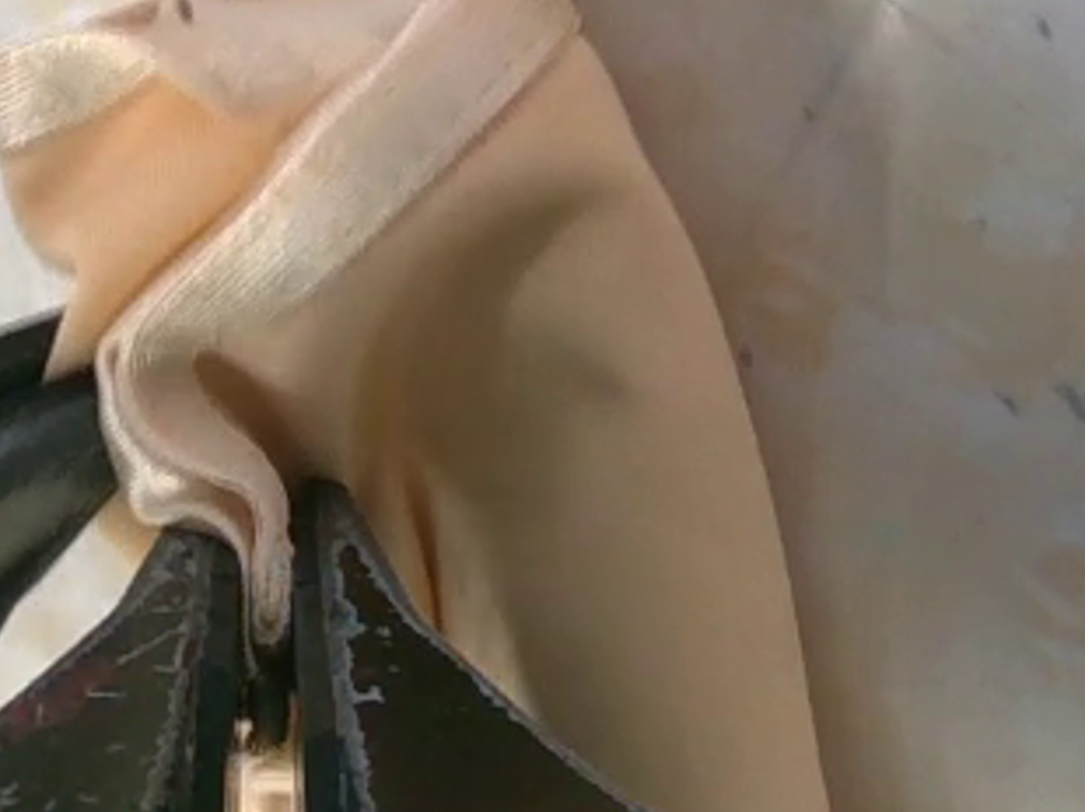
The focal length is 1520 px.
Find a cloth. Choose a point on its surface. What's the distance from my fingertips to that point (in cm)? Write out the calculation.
Where the fingertips would meet: pixel (279, 517), depth ~ 14.9 cm
Cloth: pixel (323, 166), depth ~ 11.8 cm
Forward = object depth - fingertip depth = 11.8 - 14.9 = -3.1 cm
Right of the fingertips ~ 0.4 cm
Down from the fingertips ~ -3.1 cm
Distance = sqrt(forward**2 + right**2 + down**2) = sqrt((-3.1)**2 + 0.4**2 + (-3.1)**2) = 4.4 cm
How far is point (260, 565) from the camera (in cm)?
12.1
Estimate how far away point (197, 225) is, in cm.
12.7
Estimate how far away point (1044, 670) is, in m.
0.110
